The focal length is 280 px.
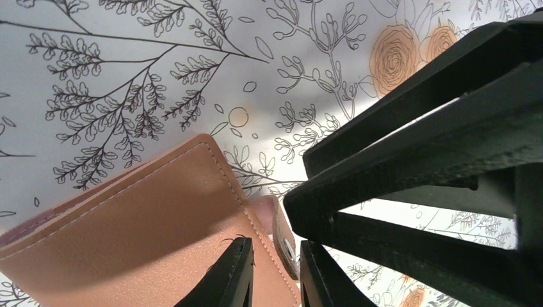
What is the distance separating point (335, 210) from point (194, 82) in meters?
0.071

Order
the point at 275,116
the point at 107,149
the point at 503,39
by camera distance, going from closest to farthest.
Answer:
1. the point at 503,39
2. the point at 107,149
3. the point at 275,116

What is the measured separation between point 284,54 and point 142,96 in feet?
0.201

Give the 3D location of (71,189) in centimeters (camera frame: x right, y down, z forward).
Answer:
(-7.1, 1.3, 9.7)

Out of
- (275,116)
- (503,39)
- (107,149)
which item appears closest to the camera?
(503,39)

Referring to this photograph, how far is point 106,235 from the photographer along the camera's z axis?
0.088 metres

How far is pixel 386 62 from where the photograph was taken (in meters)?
0.151

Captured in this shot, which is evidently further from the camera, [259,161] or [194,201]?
[259,161]

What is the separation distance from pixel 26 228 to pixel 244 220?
75mm

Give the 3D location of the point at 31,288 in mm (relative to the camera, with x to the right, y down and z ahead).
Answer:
(-74, 42, 85)

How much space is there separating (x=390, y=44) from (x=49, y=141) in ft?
0.523

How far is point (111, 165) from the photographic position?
0.333 ft

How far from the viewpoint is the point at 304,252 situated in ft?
0.270

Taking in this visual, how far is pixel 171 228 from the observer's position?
9.8cm

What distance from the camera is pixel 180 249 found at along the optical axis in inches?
3.99

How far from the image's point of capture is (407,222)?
0.200 metres

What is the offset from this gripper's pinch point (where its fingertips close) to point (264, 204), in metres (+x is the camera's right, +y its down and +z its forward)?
(-0.006, -0.009, 0.041)

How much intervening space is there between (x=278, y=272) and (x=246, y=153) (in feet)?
0.188

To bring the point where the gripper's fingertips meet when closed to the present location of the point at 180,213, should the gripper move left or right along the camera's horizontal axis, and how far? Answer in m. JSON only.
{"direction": "left", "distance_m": 0.034}

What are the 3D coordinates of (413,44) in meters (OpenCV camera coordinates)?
(0.080, -0.062, 0.157)

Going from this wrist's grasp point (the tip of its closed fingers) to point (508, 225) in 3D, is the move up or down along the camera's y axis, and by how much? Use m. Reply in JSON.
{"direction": "down", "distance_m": 0.042}

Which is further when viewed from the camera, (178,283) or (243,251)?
(178,283)

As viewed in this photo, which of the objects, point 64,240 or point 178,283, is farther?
point 178,283

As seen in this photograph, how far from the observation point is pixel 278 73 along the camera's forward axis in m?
0.123

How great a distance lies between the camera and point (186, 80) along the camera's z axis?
10.6cm

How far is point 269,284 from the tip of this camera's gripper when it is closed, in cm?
4.4

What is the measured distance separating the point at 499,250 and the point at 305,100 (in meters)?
0.091
